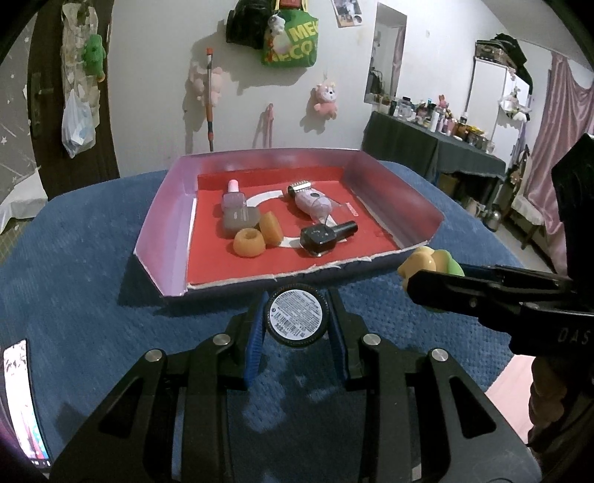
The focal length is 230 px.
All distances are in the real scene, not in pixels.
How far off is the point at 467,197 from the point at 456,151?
934 mm

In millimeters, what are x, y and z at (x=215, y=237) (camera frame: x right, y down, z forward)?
(-97, 0, 268)

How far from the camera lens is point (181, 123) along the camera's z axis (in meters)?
1.181

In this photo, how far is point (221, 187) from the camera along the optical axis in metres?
0.354

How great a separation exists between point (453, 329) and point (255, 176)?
0.351 m

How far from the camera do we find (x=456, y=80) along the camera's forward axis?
4.592 ft

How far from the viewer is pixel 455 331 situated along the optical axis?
0.610 feet

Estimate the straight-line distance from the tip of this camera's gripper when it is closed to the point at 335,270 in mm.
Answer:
84

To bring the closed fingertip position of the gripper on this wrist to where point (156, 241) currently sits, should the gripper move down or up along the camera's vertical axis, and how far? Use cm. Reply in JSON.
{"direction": "up", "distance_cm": 3.1}

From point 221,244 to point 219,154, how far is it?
0.507 feet

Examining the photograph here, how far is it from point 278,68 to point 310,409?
1.546m

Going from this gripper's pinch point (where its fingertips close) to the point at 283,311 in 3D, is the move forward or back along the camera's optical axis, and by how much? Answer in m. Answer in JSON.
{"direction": "back", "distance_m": 0.030}

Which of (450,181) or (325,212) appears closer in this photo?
(325,212)

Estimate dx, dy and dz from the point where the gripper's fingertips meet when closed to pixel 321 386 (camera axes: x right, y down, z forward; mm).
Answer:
(20, 79, 18)

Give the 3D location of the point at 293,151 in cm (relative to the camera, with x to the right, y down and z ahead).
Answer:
(-0.2, -14.1, 35.7)

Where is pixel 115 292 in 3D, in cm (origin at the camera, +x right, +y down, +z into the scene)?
(-19.3, 5.9, 18.5)

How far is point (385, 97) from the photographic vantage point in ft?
4.547

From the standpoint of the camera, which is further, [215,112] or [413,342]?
[215,112]

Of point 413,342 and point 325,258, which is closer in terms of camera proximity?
point 413,342

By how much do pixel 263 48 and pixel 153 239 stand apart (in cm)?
133.2

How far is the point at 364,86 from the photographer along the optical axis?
134.6cm

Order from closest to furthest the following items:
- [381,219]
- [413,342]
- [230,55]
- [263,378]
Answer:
1. [263,378]
2. [413,342]
3. [381,219]
4. [230,55]

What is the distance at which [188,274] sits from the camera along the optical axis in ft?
0.709

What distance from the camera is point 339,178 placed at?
1.336 ft

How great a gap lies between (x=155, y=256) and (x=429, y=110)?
197.8cm

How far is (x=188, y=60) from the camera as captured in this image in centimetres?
93.3

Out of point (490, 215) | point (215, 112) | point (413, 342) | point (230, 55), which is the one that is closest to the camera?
point (413, 342)
